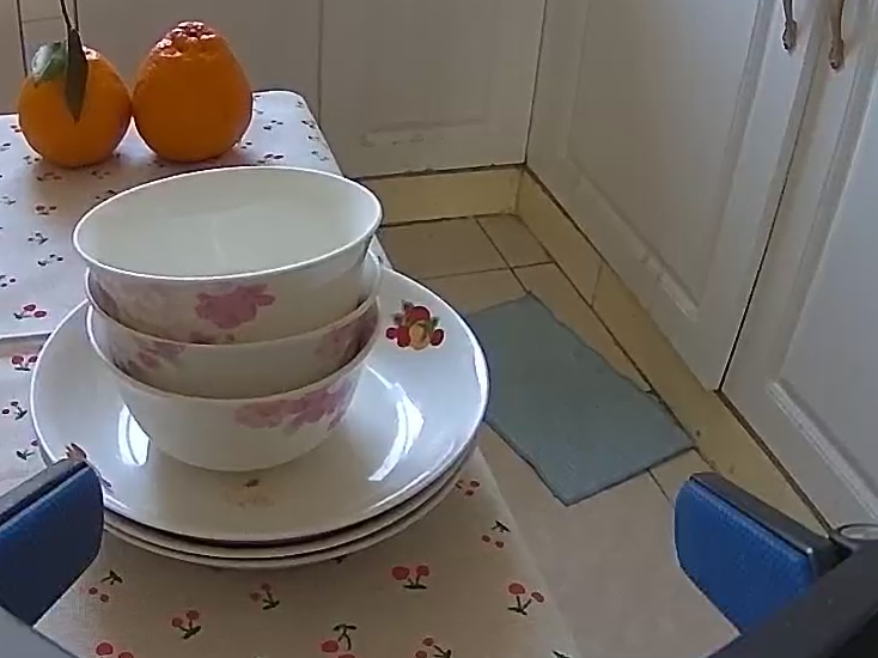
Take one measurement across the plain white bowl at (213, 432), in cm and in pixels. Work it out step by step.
True span: about 7.6 cm
Edge pixels: (139, 425), (349, 401)
Span in the image = sqrt((349 - 139)^2 + (425 - 401)^2) = 211 px
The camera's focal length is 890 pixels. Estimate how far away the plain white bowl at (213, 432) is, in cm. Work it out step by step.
Distance = focal length * true span / span in the image = 890 * 7.6 / 211 = 32.1 cm
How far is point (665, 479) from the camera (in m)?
1.100
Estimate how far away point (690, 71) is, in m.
1.055
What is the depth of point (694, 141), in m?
1.071
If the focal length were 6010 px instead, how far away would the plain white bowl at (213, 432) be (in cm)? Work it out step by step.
Distance = focal length * true span / span in the image = 6010 * 7.6 / 211 = 216.5 cm
